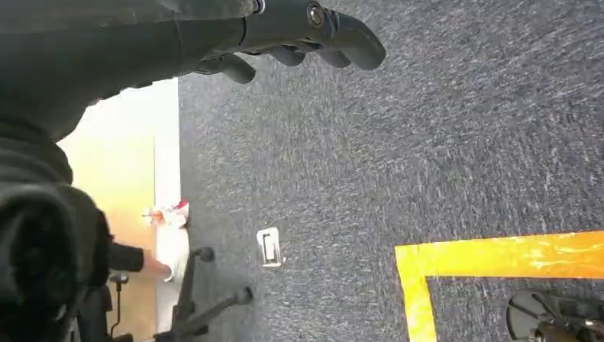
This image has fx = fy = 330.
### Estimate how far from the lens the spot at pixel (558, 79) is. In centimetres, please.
58.1 centimetres

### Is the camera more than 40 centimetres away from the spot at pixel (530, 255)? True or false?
True

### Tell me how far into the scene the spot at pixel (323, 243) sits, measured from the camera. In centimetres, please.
100.1 centimetres

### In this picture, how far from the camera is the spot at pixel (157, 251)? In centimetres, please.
186.0 centimetres

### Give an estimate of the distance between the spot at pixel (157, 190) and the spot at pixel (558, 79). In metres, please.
1.845 metres

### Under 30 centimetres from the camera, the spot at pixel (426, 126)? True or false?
False

